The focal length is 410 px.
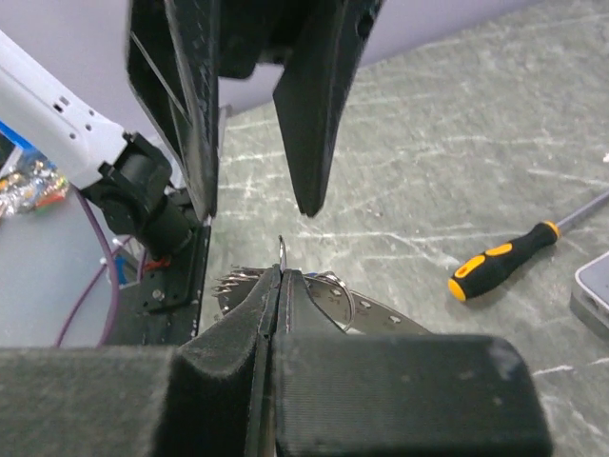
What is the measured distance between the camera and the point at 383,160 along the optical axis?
497 millimetres

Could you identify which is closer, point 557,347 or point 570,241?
point 557,347

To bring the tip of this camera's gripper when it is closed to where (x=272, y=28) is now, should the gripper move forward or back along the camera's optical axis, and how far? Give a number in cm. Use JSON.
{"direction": "forward", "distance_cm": 3.5}

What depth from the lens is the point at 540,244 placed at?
0.343 metres

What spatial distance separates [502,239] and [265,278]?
31.1cm

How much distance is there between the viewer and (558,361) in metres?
0.299

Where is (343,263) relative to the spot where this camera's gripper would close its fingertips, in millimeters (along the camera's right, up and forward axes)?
(47, -17, 274)

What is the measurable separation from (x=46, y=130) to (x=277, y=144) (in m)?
0.303

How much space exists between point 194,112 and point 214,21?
3.2 cm

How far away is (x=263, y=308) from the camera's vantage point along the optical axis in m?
0.102

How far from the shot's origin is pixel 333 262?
0.428 m

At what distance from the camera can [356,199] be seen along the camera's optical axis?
47.4 cm

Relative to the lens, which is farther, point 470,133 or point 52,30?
point 52,30

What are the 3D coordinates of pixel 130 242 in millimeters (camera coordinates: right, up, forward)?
(-240, -19, 567)

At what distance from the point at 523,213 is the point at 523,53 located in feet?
0.880

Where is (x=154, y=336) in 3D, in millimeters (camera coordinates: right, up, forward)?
(-163, -117, 447)

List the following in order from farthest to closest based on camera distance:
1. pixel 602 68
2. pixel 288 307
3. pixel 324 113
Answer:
pixel 602 68
pixel 324 113
pixel 288 307

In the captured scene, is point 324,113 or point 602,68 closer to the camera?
point 324,113

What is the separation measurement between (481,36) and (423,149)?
9.42 inches

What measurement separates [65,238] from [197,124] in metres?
0.597

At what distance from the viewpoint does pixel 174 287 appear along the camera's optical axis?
0.476 meters

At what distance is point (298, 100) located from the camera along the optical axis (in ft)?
0.608

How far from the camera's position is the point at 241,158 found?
0.610m

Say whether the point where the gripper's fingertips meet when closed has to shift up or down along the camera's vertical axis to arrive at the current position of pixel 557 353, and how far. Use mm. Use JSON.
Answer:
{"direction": "down", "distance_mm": 74}

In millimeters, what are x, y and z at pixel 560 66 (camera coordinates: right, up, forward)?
(307, 194, 491)

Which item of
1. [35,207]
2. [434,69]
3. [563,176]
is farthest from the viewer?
[35,207]

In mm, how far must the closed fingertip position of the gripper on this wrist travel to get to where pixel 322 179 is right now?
50
